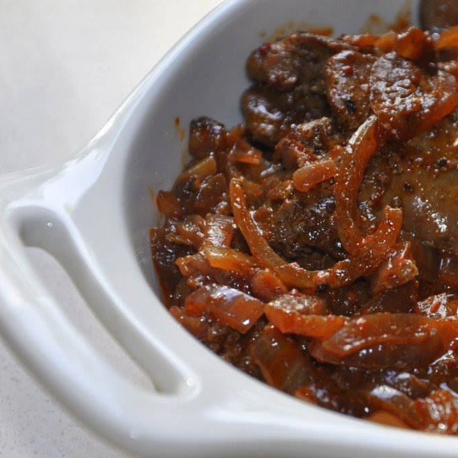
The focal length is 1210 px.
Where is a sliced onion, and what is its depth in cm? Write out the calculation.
Location: (386, 355)
Edges: (311, 355), (443, 354)
Size in pixels = sqrt((443 - 311)^2 + (355 - 354)^2) = 132 px
True size ≈ 3.4 cm
Distance from the camera = focal length * true size / size in pixels = 1210 * 3.4 / 132 = 31.2 cm
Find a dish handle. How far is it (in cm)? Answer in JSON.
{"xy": [60, 339], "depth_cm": 26.4}
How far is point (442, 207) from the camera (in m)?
0.343
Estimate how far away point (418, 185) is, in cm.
34.7
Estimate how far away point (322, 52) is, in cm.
40.5
